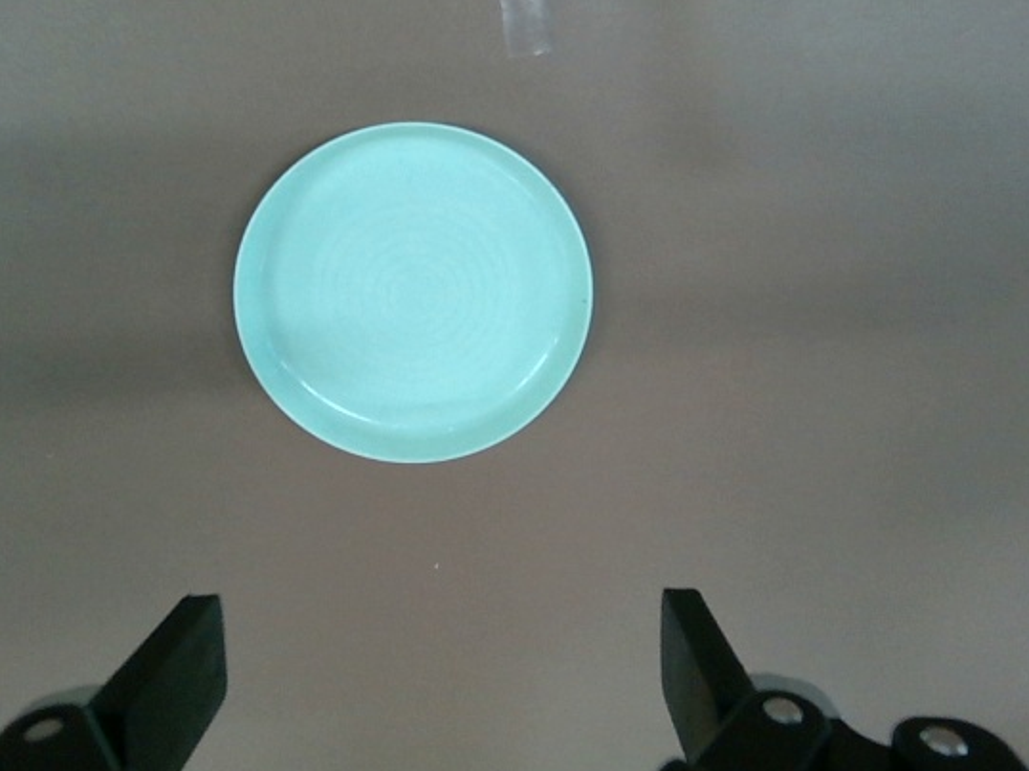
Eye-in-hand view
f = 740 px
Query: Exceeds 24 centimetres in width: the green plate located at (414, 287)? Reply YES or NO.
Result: NO.
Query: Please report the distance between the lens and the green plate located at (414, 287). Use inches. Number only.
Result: 15.7
